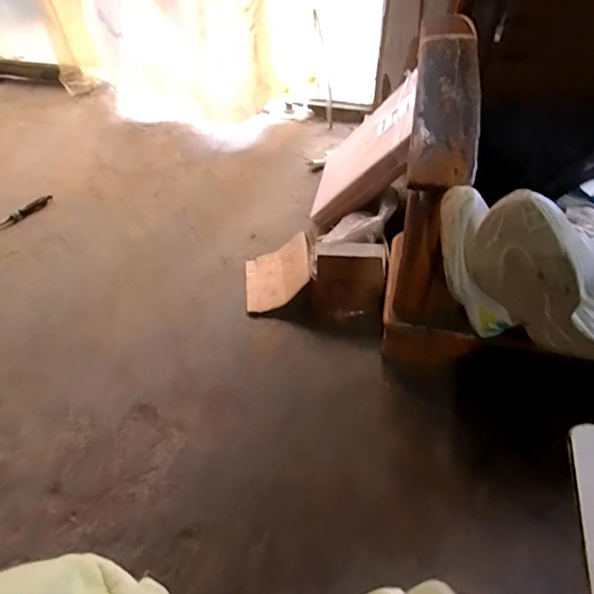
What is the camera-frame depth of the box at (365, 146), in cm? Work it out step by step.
Edge pixels: (417, 70), (318, 227)
Real span parallel to the image plane ~ 47.1 cm
Span in the image = sqrt((417 - 318)**2 + (227 - 70)**2) = 186 px
Focal length ~ 460 px
Distance from the camera = focal length * real span / span in the image = 460 * 47.1 / 186 = 116.5 cm
